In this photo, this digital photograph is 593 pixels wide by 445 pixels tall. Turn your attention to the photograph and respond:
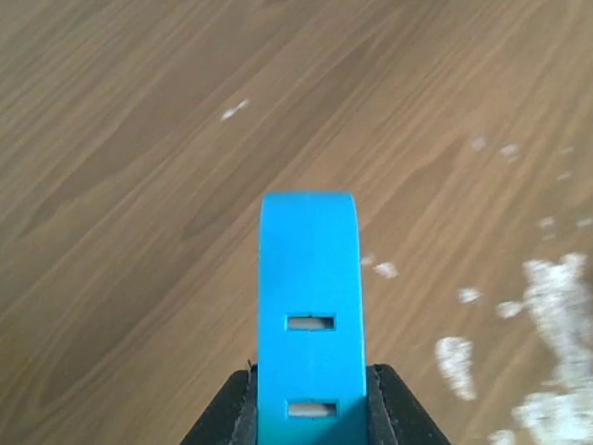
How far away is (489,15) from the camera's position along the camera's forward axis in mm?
300

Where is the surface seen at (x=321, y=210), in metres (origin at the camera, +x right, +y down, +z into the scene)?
(0.004, -0.002, 0.088)

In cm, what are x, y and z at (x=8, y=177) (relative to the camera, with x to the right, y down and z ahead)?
(-15.9, -2.5, 29.3)

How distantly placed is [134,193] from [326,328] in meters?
0.220

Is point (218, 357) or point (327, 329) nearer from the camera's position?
point (327, 329)

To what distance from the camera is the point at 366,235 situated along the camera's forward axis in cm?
25.6

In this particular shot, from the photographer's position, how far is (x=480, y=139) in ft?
0.884

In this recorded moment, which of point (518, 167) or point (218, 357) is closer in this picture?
point (218, 357)

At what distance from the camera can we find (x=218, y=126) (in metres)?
0.291

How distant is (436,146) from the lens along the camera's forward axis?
0.270 m

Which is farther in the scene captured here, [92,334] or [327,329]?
[92,334]

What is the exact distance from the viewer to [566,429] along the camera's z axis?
8.35 inches

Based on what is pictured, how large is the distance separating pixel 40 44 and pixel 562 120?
31.2 centimetres

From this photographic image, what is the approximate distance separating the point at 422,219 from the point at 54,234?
0.189m

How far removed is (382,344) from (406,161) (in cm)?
9.5

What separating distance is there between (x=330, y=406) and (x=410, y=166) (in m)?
0.205

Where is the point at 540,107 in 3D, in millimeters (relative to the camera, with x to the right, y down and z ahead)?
(130, -61, 273)

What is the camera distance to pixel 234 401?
0.077 metres

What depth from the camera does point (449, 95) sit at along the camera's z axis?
0.282 meters

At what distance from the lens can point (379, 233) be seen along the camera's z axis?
255 millimetres

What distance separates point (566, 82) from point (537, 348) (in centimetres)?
14.6

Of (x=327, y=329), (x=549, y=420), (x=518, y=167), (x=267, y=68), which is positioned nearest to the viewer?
(x=327, y=329)

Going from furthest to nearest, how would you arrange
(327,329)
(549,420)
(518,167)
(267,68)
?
(267,68) > (518,167) > (549,420) > (327,329)
